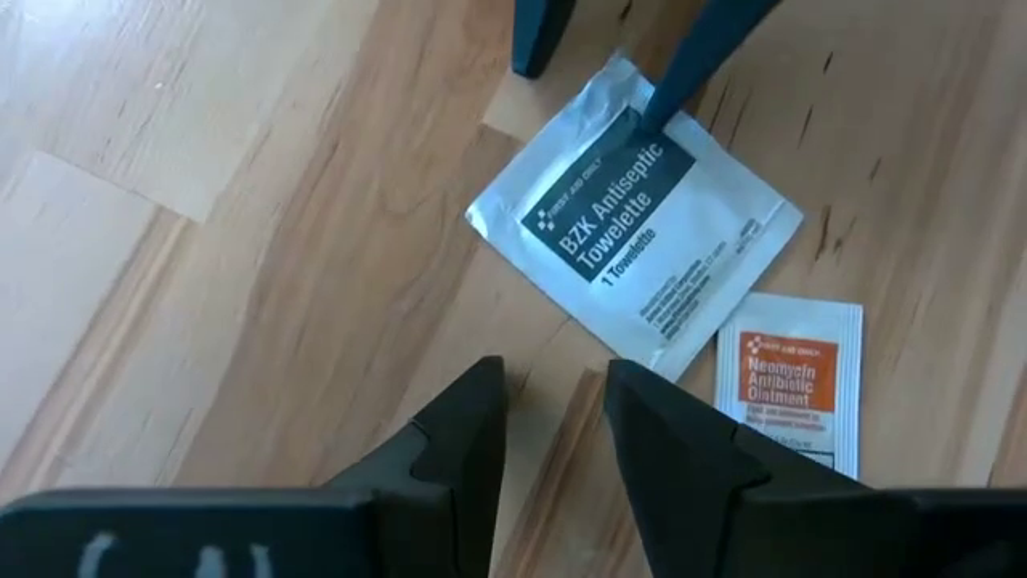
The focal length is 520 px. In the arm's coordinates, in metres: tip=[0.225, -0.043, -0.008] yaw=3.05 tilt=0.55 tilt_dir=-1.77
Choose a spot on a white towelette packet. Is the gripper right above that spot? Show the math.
White towelette packet: pixel (644, 225)
Spot straight below the gripper: (565, 385)
Offset right in the picture ≈ 0.016 m
Offset up in the picture ≈ 0.034 m
Picture right, in the arm's axes = (cos(yaw), sin(yaw)) = (cos(3.05), sin(3.05)) = (-0.996, 0.091)
Picture up, in the arm's axes = (-sin(yaw), cos(yaw)) = (-0.091, -0.996)
Move = offset right * picture right + offset up * picture up = 0.016 * (-0.996, 0.091) + 0.034 * (-0.091, -0.996) = (-0.019, -0.032) m
Target = tip + move = (0.225, -0.043) + (-0.019, -0.032) = (0.206, -0.075) m
Length of the move = sqrt((-0.019)^2 + (-0.032)^2) = 0.037 m
Lined up (within 0.02 m)? 0.037 >= 0.02, so no
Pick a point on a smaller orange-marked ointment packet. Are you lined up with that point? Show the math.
Smaller orange-marked ointment packet: pixel (790, 378)
Spot straight below the gripper: (565, 385)
Offset right in the picture ≈ 0.046 m
Offset up in the picture ≈ 0.001 m
Picture right, in the arm's axes = (cos(yaw), sin(yaw)) = (cos(3.05), sin(3.05)) = (-0.996, 0.091)
Picture up, in the arm's axes = (-sin(yaw), cos(yaw)) = (-0.091, -0.996)
Move = offset right * picture right + offset up * picture up = 0.046 * (-0.996, 0.091) + 0.001 * (-0.091, -0.996) = (-0.046, 0.003) m
Target = tip + move = (0.225, -0.043) + (-0.046, 0.003) = (0.179, -0.040) m
Length of the move = sqrt((-0.046)^2 + 0.003^2) = 0.046 m
Lined up (within 0.02 m)? 0.046 >= 0.02, so no
